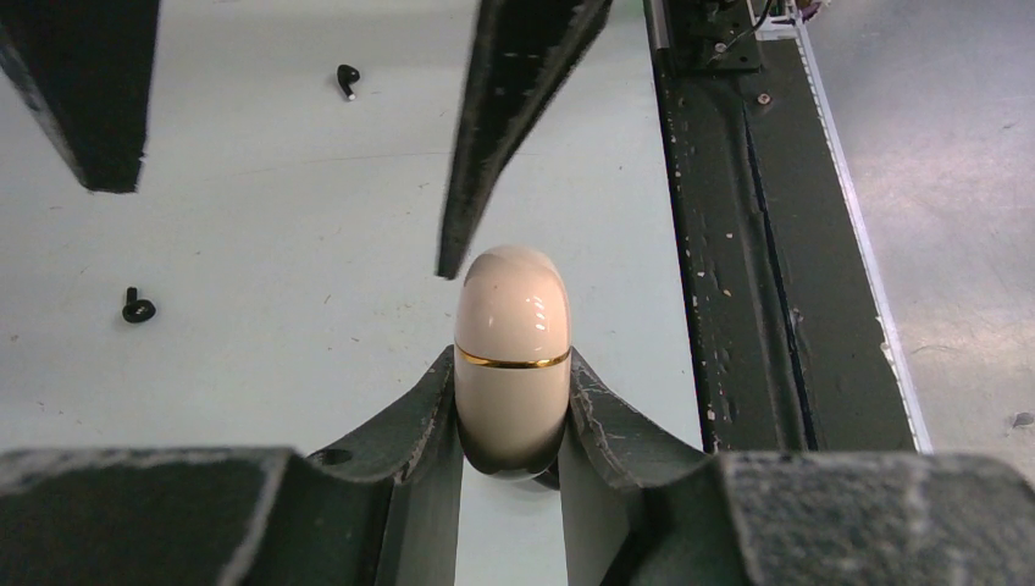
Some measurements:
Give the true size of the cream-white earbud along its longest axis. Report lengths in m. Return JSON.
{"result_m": 0.04}
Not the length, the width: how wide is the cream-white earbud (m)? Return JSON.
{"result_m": 0.02}
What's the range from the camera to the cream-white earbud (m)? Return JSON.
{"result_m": 0.09}
